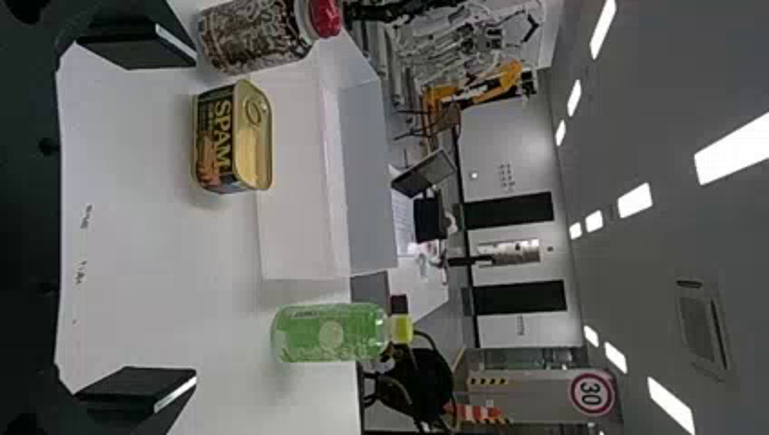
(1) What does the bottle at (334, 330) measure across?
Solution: 0.059 m
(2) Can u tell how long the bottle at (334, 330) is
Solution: 0.155 m
